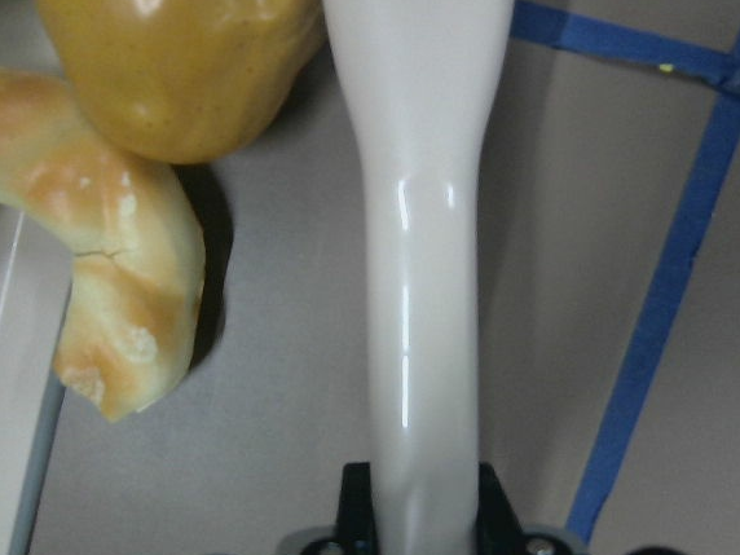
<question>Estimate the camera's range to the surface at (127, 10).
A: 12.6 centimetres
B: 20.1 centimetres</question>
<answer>A</answer>
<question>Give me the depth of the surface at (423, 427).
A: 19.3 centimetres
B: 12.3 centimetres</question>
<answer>B</answer>
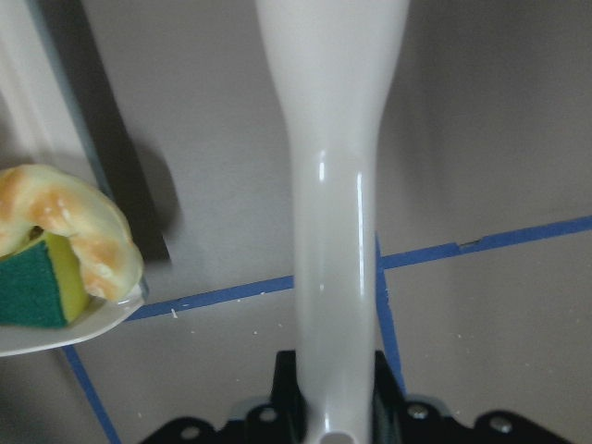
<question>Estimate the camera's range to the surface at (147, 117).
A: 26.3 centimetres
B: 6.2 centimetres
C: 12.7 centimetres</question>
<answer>A</answer>
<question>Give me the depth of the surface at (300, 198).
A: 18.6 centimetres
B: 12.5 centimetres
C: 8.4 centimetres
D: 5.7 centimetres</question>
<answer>B</answer>
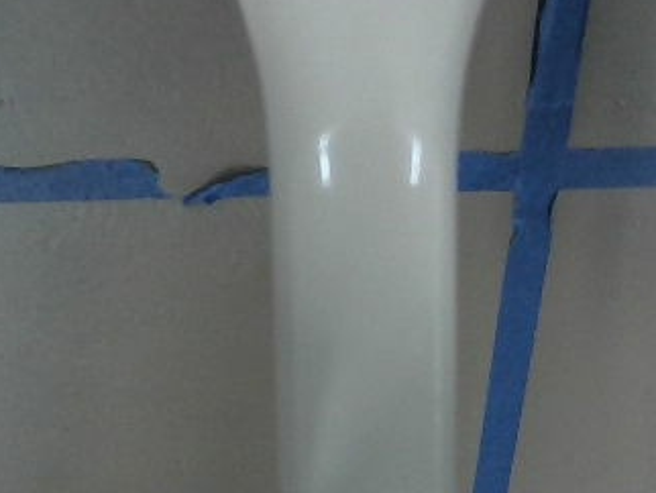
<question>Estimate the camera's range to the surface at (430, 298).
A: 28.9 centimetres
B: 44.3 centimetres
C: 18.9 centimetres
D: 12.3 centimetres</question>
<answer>D</answer>
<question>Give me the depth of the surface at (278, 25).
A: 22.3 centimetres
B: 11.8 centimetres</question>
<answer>B</answer>
